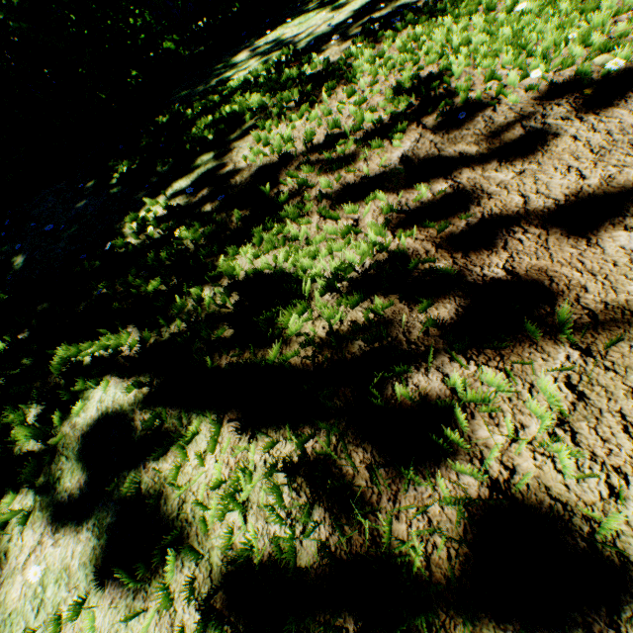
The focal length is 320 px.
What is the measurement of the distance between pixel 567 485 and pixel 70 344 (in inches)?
115

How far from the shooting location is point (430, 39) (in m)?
2.97

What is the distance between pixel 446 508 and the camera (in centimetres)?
112

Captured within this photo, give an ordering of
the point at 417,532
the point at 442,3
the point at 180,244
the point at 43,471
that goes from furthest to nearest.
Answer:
1. the point at 442,3
2. the point at 180,244
3. the point at 43,471
4. the point at 417,532

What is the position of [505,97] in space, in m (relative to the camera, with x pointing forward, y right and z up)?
(2.27, 1.36, 1.57)

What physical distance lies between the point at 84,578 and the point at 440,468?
1.58 meters

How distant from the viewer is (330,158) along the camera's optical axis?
2631 mm

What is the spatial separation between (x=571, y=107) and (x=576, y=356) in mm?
1762

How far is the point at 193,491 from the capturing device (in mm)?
1425

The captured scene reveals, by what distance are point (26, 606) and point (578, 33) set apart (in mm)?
4623

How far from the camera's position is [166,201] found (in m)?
3.17

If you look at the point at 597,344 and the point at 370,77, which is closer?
the point at 597,344

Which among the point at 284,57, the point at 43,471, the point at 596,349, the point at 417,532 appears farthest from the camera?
the point at 284,57

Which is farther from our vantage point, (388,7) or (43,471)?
(388,7)

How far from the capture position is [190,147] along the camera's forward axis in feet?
11.6

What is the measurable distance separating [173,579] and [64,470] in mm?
968

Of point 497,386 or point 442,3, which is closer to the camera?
point 497,386

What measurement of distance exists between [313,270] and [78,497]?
169 centimetres

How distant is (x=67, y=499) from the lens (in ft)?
5.28

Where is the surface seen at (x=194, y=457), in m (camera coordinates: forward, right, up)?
(1.51, -0.58, -0.67)

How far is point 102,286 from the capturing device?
2.60m

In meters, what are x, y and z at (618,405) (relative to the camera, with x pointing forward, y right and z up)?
(1.15, 1.09, -0.32)

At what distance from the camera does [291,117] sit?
3156 mm
